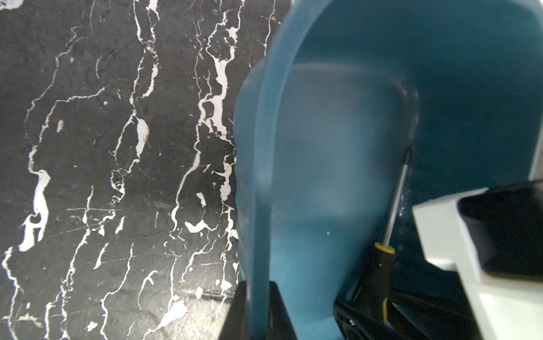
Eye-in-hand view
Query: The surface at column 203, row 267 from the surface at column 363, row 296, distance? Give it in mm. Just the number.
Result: 128
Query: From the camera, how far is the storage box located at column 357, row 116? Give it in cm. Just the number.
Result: 15.5
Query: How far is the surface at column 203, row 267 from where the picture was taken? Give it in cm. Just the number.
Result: 16.6
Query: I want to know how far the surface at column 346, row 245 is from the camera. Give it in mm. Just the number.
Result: 170
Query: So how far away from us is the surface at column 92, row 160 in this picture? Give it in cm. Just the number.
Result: 15.1
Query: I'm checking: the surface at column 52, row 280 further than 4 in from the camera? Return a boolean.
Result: true
